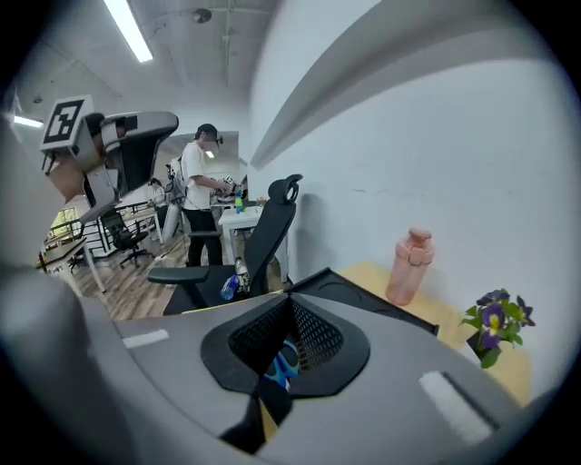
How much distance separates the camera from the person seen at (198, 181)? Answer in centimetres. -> Maybe 97.9 centimetres.
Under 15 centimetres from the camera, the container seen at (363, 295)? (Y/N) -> N.
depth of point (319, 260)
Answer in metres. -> Its depth is about 0.844 metres.
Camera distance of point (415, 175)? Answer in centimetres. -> Somewhere near 28.7 centimetres.
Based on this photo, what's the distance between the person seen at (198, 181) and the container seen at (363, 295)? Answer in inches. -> Just about 50.8 inches.
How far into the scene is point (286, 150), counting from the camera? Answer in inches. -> Around 41.8 inches.
